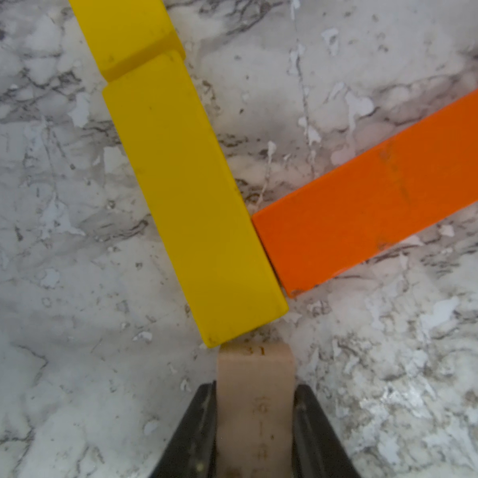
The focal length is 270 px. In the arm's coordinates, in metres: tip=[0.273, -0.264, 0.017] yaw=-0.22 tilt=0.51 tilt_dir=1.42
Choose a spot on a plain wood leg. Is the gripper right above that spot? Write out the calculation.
Plain wood leg: pixel (254, 363)
Where the gripper would land: (249, 395)
Offset right in the image ~ 0.002 m
Offset up in the image ~ 0.014 m
Image right, in the arm's axes = (cos(yaw), sin(yaw)) = (cos(-0.22), sin(-0.22)) = (0.976, -0.218)
Image up, in the arm's axes = (-sin(yaw), cos(yaw)) = (0.218, 0.976)
Move = offset right * image right + offset up * image up = 0.002 * (0.976, -0.218) + 0.014 * (0.218, 0.976) = (0.005, 0.013) m
Goal = tip + move = (0.273, -0.264) + (0.005, 0.013) = (0.278, -0.251) m
Distance to move = sqrt(0.005**2 + 0.013**2) = 0.014 m
Lined up (within 0.02 m)? 0.014 < 0.02, so yes
